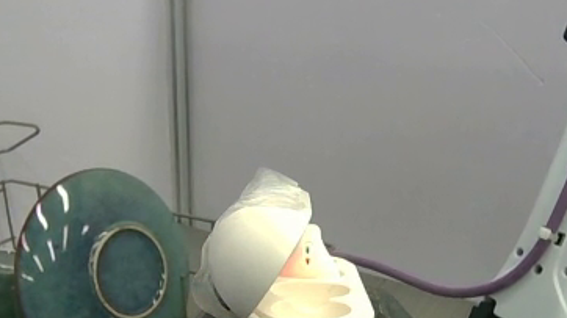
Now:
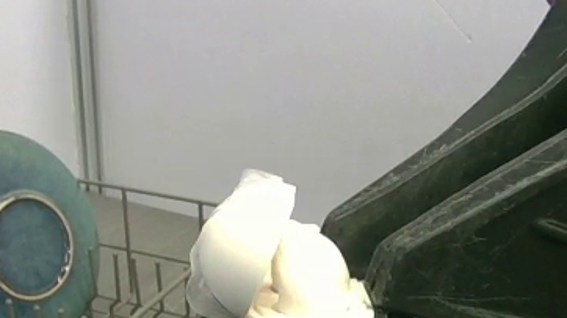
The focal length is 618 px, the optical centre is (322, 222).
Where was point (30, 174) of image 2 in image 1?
[133, 208]
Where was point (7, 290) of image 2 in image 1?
[110, 310]
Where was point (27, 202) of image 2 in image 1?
[129, 232]
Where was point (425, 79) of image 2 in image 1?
[498, 120]
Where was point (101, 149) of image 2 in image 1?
[192, 185]
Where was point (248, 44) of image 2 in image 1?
[329, 88]
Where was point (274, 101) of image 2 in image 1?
[353, 140]
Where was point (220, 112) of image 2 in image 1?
[302, 151]
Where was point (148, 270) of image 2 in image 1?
hidden
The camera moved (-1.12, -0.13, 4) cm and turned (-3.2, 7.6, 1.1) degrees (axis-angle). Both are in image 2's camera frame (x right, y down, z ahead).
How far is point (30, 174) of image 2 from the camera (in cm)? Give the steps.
Same point in image 1: (133, 208)
Lens distortion: small
With the camera's turn undone = (133, 208) rotated by (3.2, -7.6, -1.1) degrees = (38, 176)
Disparity in x = 38 - 30 = 8 px, too small to triangulate
Depth ≈ 52.5 cm
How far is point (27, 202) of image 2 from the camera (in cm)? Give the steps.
Same point in image 1: (129, 232)
Lens distortion: small
With the camera's turn undone = (129, 232) rotated by (3.2, -7.6, -1.1) degrees = (34, 202)
Disparity in x = 34 - 27 = 7 px, too small to triangulate
Depth ≈ 51.4 cm
